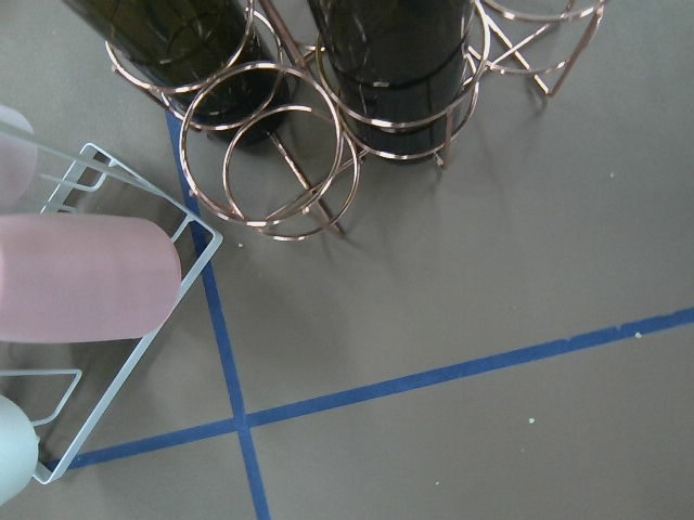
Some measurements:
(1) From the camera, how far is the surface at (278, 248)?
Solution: 37.0 centimeters
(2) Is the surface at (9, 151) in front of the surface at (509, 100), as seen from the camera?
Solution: yes
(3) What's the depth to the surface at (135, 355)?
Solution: 37.2 centimeters
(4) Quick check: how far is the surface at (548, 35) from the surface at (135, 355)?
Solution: 37.7 centimeters
